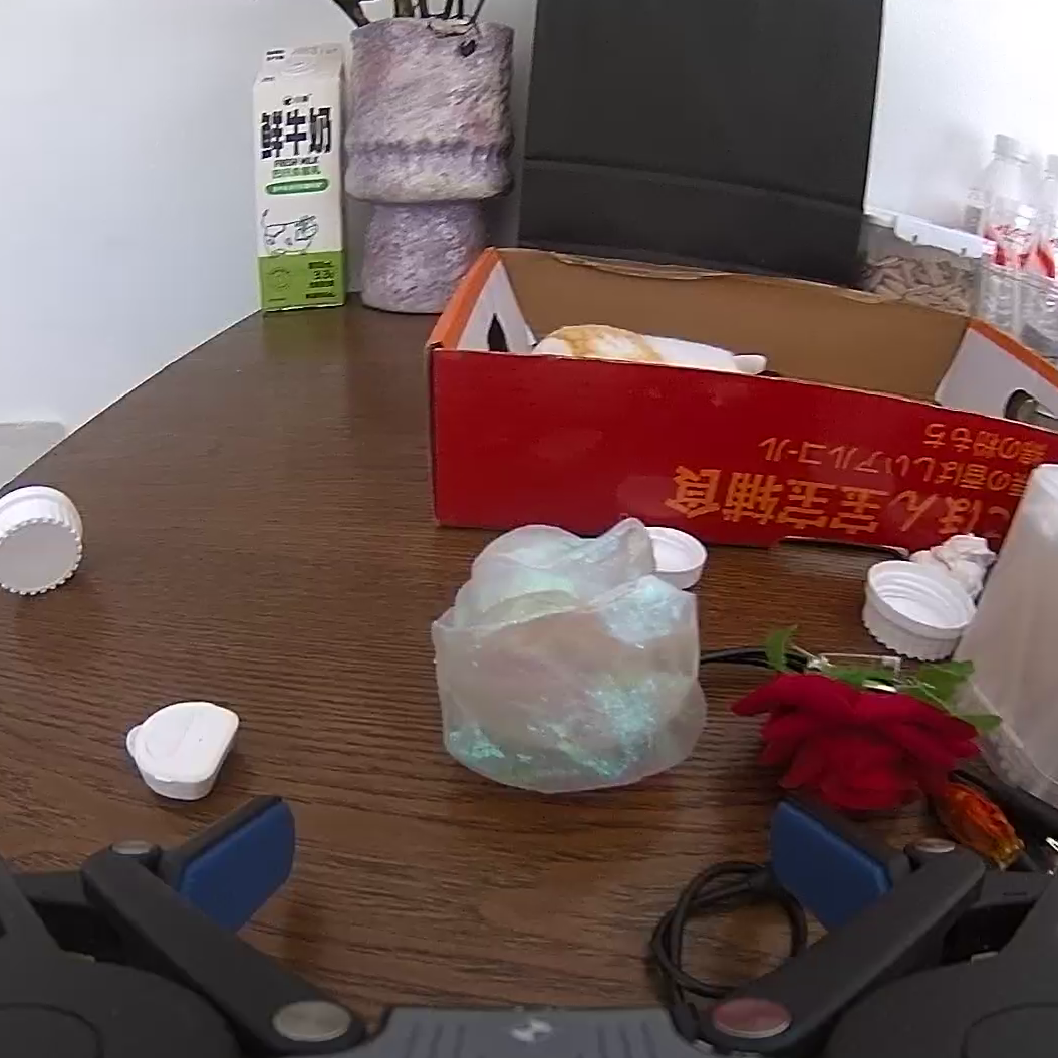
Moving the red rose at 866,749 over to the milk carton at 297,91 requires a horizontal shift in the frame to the left.
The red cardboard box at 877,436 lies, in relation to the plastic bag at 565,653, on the right side of it in the image.
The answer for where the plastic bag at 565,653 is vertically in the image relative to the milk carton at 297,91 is down.
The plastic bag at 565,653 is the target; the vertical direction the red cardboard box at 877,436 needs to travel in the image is down.
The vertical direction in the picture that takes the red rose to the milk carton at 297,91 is up.
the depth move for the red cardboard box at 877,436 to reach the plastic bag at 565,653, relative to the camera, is closer
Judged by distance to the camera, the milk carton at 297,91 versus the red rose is farther.
